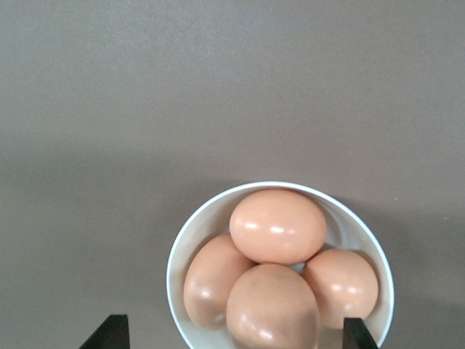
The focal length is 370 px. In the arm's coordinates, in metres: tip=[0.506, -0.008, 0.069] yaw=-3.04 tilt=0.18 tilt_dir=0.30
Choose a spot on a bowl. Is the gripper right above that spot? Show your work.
Bowl: pixel (214, 346)
Where the gripper would land: (240, 321)
Gap right in the image ~ -0.025 m
Gap up in the image ~ -0.037 m
Image right, in the arm's axes = (cos(yaw), sin(yaw)) = (cos(-3.04), sin(-3.04)) = (-0.995, -0.101)
Image up, in the arm's axes = (-sin(yaw), cos(yaw)) = (0.101, -0.995)
Move = gap right * image right + gap up * image up = -0.025 * (-0.995, -0.101) + (-0.037) * (0.101, -0.995) = (0.021, 0.039) m
Goal = tip + move = (0.506, -0.008) + (0.021, 0.039) = (0.527, 0.031) m
Length of the move = sqrt(0.021**2 + 0.039**2) = 0.044 m
Lined up (within 0.02 m)? 0.044 >= 0.02, so no
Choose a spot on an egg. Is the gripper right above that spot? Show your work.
Egg: pixel (278, 226)
Where the gripper would land: (240, 321)
Gap right in the image ~ 0.014 m
Gap up in the image ~ 0.039 m
Image right, in the arm's axes = (cos(yaw), sin(yaw)) = (cos(-3.04), sin(-3.04)) = (-0.995, -0.101)
Image up, in the arm's axes = (-sin(yaw), cos(yaw)) = (0.101, -0.995)
Move = gap right * image right + gap up * image up = 0.014 * (-0.995, -0.101) + 0.039 * (0.101, -0.995) = (-0.010, -0.040) m
Goal = tip + move = (0.506, -0.008) + (-0.010, -0.040) = (0.496, -0.048) m
Length of the move = sqrt((-0.010)**2 + (-0.040)**2) = 0.041 m
Lined up (within 0.02 m)? 0.041 >= 0.02, so no
